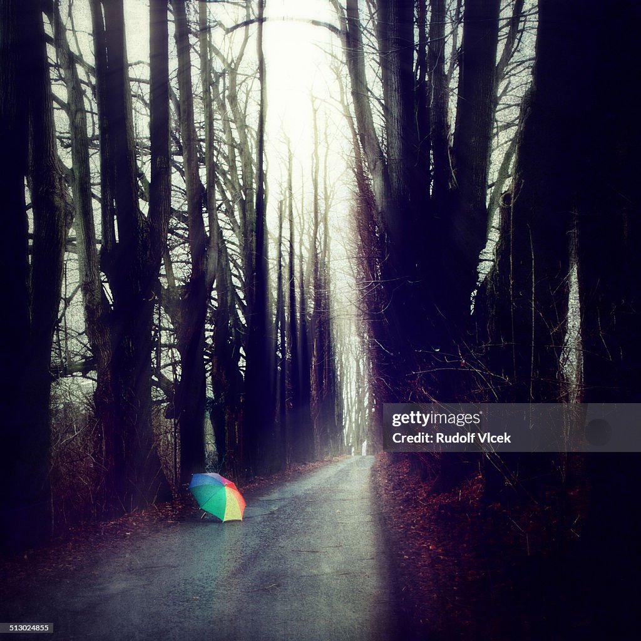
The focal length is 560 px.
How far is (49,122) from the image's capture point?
8.30 metres

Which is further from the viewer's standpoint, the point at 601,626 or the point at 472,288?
the point at 472,288

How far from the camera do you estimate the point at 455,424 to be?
9172 millimetres

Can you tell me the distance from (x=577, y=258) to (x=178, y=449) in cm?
1099

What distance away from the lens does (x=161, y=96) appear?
12430 millimetres

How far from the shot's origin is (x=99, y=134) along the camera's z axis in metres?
10.8

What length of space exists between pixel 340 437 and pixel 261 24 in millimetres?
29599

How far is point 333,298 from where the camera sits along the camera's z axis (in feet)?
58.2

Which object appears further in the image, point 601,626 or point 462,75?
point 462,75

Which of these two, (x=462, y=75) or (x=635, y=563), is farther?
(x=462, y=75)

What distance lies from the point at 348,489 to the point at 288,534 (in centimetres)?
671

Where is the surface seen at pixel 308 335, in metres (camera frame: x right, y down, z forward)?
(-0.56, 0.72, 27.28)

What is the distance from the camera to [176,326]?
13883mm

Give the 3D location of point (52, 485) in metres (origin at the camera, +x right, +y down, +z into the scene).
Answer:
(-4.12, 2.53, 8.60)

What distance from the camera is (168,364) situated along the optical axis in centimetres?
1500

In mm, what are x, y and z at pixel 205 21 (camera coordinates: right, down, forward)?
(-3162, -8228, 15414)

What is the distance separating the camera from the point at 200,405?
13492mm

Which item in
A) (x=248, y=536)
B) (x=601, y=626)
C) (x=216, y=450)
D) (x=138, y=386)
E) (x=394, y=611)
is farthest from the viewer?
(x=216, y=450)

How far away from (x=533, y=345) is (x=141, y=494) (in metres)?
8.21

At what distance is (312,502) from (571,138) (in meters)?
9.11

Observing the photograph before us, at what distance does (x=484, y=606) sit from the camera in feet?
15.7

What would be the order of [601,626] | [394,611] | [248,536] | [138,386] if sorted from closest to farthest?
[601,626] < [394,611] < [248,536] < [138,386]

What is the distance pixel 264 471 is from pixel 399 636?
15381mm
